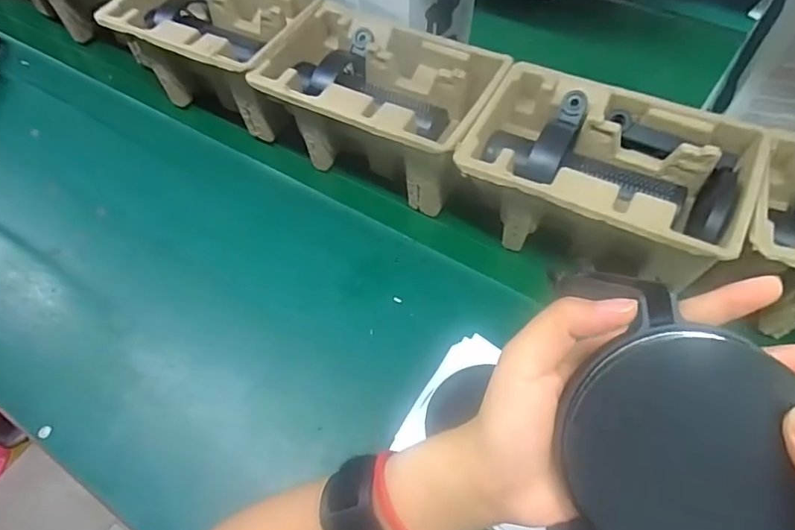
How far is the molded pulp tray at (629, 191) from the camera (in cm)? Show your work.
Endpoints: (462, 140), (752, 219)
Real span ≈ 28.0 cm
Span in the image = √((752 - 462)² + (219 - 140)²) = 301 px
Focal length ≈ 510 px
Distance from the camera = focal length × real span / span in the image = 510 × 28.0 / 301 = 47.4 cm
